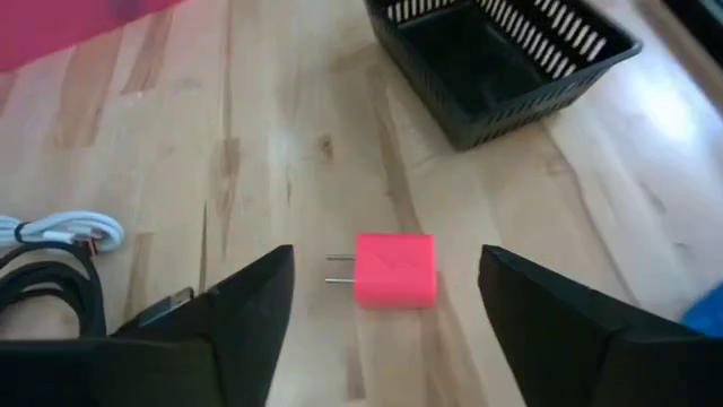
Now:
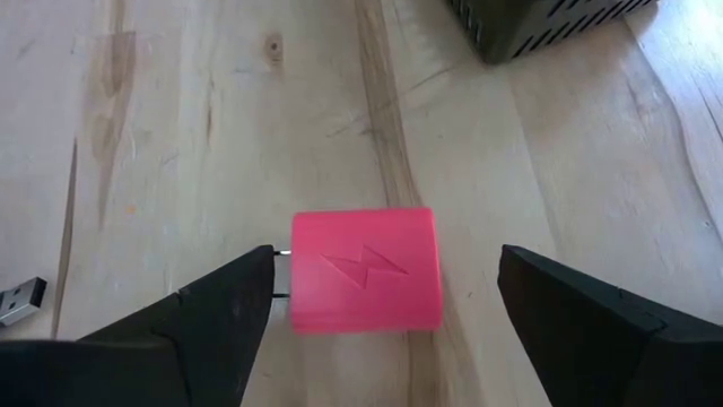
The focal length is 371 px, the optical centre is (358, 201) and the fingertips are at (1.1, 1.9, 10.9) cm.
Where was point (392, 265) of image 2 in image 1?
[409, 262]
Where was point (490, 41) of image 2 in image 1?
[458, 138]
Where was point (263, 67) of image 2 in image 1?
[321, 156]
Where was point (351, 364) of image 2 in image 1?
[386, 333]
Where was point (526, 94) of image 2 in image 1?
[483, 167]
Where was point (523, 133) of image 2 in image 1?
[484, 191]
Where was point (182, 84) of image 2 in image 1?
[270, 168]
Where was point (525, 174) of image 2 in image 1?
[486, 216]
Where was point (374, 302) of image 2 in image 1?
[400, 280]
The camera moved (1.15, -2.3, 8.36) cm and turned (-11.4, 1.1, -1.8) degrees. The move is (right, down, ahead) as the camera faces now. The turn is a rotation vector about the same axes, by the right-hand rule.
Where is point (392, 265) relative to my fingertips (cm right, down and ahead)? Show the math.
Same point in image 1: (409, 262)
Lens distortion: small
Corrected for the turn = (409, 262) rotated by (11.4, -1.1, 1.8) degrees = (400, 189)
Shift in y = 189 − 265 = -76 px
Pixels from centre = 189 − 201 = -12 px
Depth = (focal length × move down − pixels from centre × move ahead) / shift = (371 × (-2.3) − (-12) × 8.36) / (-76) = (-853.3 − (-100.32)) / (-76) = -752.98 / (-76) = 9.9 cm
Right of the camera = (x − centre x) × depth / focal length = (392 − 358) × 9.9 / 371 = 0.9 cm
Down from the camera = (y − centre y) × depth / focal length = (265 − 201) × 9.9 / 371 = 1.7 cm
From the fingertips = (right, down, depth) − fingertips = (0.9, 1.7, 9.9) − (1.1, 1.9, 10.9) = (-0.2, -0.2, -1.0) cm
Between the fingers? yes
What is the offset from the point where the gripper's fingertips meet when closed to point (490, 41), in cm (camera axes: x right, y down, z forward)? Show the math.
Same point in image 1: (458, 138)
Lens distortion: small
Corrected for the turn = (458, 138) rotated by (11.4, -1.1, 1.8) degrees = (459, 62)
Shift in x = 459 − 490 = -31 px
Pixels from centre = 459 − 358 = 101 px
Depth = (focal length × move right − pixels from centre × move ahead) / shift = (371 × 1.15 − 101 × 8.36) / (-31) = (426.65 − 844.36) / (-31) = -417.71 / (-31) = 13.5 cm
Right of the camera = (x − centre x) × depth / focal length = (490 − 358) × 13.5 / 371 = 4.8 cm
Down from the camera = (y − centre y) × depth / focal length = (41 − 201) × 13.5 / 371 = -5.8 cm
From the fingertips = (right, down, depth) − fingertips = (4.8, -5.8, 13.5) − (1.1, 1.9, 10.9) = (3.7, -7.7, 2.6) cm
Between the fingers? no
